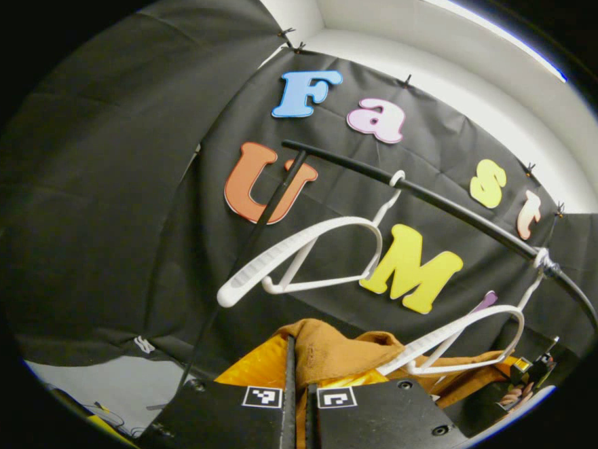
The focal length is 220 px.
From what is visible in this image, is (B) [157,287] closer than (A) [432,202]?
No

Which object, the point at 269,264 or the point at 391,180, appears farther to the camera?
the point at 391,180

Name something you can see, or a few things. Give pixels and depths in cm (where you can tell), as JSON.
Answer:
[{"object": "brown garment", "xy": [339, 356], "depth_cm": 8.6}, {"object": "thin black pole", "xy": [271, 210], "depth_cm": 36.7}, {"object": "white hanger", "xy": [468, 333]}, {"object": "black rail", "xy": [454, 210], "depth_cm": 20.8}]

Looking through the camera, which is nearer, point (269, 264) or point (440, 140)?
point (269, 264)

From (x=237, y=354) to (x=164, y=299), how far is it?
426 mm

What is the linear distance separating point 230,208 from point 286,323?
1.631ft

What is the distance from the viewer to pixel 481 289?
1.904ft

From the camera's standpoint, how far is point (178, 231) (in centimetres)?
77.3

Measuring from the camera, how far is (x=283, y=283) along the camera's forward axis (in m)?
0.16

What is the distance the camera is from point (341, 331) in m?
0.68

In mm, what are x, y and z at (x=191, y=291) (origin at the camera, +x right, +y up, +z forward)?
(-456, -310, 806)

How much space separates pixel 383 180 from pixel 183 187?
0.76 metres

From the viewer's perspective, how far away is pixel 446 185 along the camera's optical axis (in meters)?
0.66

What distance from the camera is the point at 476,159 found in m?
0.62

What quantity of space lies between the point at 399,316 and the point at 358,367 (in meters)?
0.72

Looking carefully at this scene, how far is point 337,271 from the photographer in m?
0.69

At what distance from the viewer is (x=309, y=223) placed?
72.1cm

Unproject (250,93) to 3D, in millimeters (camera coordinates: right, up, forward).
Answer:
(-200, 600, 716)
